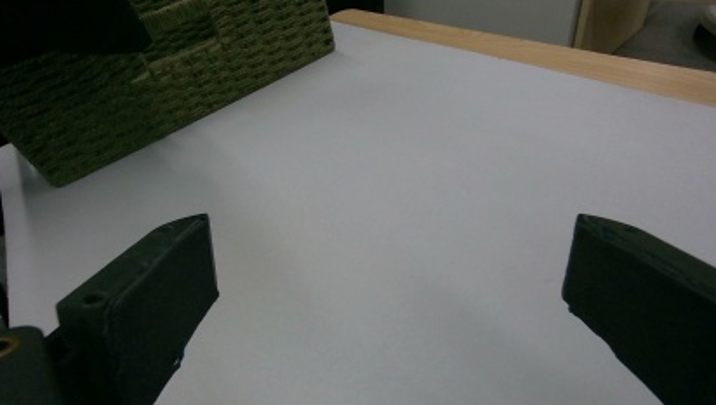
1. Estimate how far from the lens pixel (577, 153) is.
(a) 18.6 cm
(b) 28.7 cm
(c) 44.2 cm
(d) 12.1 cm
(b)
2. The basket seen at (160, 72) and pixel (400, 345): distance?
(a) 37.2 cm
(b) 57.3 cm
(a)
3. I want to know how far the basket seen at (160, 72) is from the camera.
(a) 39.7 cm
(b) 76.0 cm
(a)
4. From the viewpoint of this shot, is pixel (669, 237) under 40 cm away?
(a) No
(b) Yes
(b)
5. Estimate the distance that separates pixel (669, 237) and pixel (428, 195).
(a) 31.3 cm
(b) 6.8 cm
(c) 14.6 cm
(c)
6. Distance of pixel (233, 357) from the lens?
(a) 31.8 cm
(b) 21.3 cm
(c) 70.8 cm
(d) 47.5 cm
(b)
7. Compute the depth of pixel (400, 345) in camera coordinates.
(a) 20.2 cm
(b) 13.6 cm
(a)
